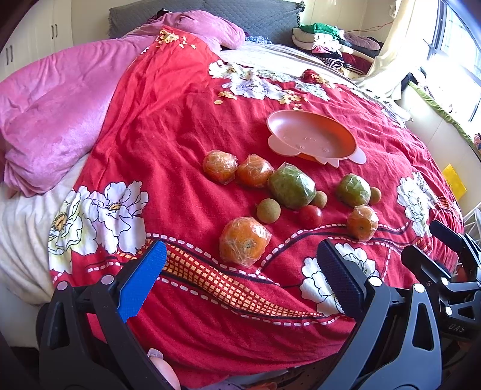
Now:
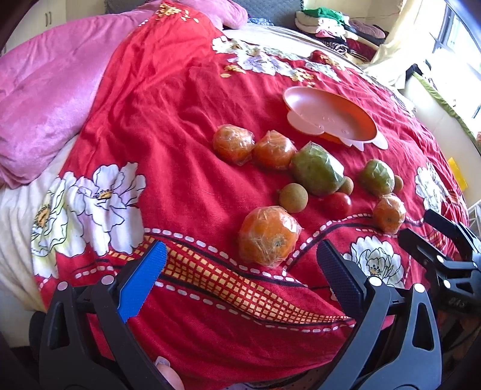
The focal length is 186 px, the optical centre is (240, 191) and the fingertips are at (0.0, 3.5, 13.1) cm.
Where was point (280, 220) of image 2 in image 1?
[250, 227]
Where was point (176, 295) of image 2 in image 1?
[169, 287]
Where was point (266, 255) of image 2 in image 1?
[238, 254]
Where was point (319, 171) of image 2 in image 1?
[291, 188]
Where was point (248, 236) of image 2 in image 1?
[225, 240]
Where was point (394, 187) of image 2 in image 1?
[370, 198]
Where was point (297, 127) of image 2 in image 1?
[275, 150]
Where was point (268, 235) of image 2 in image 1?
[240, 239]
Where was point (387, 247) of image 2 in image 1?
[360, 253]
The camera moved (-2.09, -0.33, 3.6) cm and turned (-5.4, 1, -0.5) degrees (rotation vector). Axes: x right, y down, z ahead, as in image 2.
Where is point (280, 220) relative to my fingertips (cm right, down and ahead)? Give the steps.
Same point in image 1: (250, 227)
Lens distortion: small
Corrected for the turn = (250, 227) rotated by (5.4, -1, 0.5) degrees = (246, 209)
Disparity in x = 246 - 280 = -34 px
Pixels from centre = 246 - 240 = 6 px
Depth = (focal length * move right - pixels from centre * move ahead) / disparity = (186 * (-2.09) - 6 * 3.6) / (-34) = (-388.74 - 21.6) / (-34) = -410.34 / (-34) = 12.1 cm
Right of the camera = (x - centre x) * depth / focal length = (280 - 240) * 12.1 / 186 = 2.6 cm
Down from the camera = (y - centre y) * depth / focal length = (220 - 191) * 12.1 / 186 = 1.9 cm
Offset = (right, down, depth) - fingertips = (2.6, 1.9, 12.1) - (0.0, 3.5, 13.1) = (2.6, -1.6, -1.0) cm
If I closed now, would that point be between the fingertips? maybe
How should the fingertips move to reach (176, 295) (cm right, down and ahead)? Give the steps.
Same point in image 1: (169, 287)
Lens distortion: large, but it mostly cancels out here
Corrected for the turn = (169, 287) rotated by (5.4, -1, 0.5) degrees = (168, 266)
Disparity in y = 266 - 295 = -29 px
Pixels from centre = 266 - 191 = 75 px
Depth = (focal length * move down - pixels from centre * move ahead) / disparity = (186 * (-0.33) - 75 * 3.6) / (-29) = (-61.38 - 270) / (-29) = -331.38 / (-29) = 11.4 cm
Right of the camera ≈ -4.6 cm
Down from the camera ≈ 7.6 cm
Offset = (right, down, depth) - fingertips = (-4.6, 7.6, 11.4) - (0.0, 3.5, 13.1) = (-4.6, 4.1, -1.7) cm
If I closed now, would that point be between the fingertips? no
